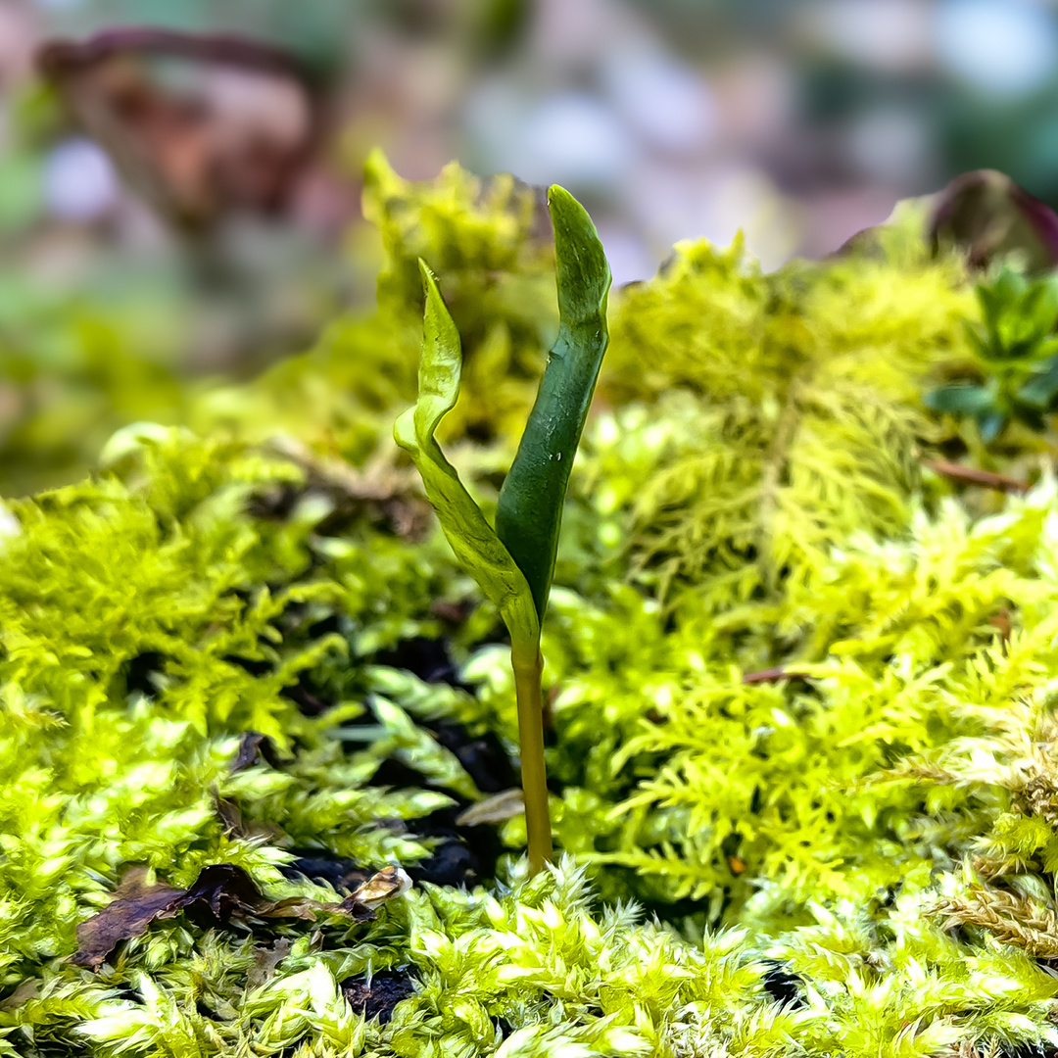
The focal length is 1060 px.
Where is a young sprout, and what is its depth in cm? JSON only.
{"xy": [526, 483], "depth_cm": 7.7}
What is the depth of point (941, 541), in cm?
10.9
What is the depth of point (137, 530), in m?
0.114
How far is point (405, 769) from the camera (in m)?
0.102
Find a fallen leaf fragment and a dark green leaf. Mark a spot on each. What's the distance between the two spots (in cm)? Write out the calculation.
Fallen leaf fragment: pixel (219, 901), depth ≈ 8.0 cm
Dark green leaf: pixel (556, 399), depth ≈ 7.7 cm
Gap across the image ≈ 4.5 cm
Depth gap = 8.0 - 7.7 = 0.3 cm
Total distance = √(gap across the image² + depth gap²) = √(4.5² + 0.3²) = 4.5 cm
